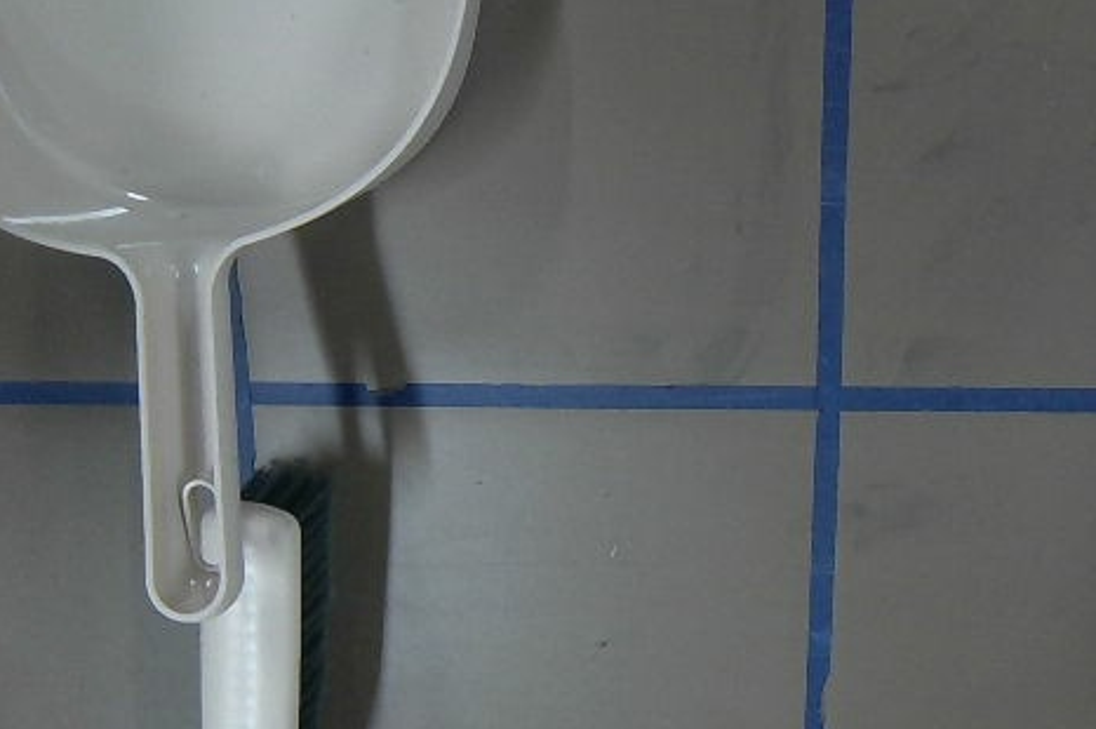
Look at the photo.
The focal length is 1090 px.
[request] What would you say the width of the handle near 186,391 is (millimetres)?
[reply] ~29 millimetres
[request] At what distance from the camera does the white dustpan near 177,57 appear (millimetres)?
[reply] ~425 millimetres
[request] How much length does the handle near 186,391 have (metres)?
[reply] ~0.124 metres
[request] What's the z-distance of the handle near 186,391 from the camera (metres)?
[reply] ~0.373 metres
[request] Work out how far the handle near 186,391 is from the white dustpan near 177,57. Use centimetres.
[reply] ~14.4 centimetres
